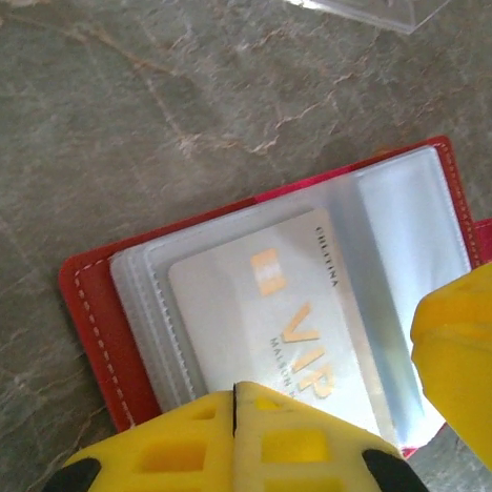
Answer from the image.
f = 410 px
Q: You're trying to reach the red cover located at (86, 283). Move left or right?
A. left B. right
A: A
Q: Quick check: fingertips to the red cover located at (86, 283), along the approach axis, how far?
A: 0.011m
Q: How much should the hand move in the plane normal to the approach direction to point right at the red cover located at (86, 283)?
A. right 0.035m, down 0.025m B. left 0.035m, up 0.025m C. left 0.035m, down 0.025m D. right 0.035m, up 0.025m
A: B
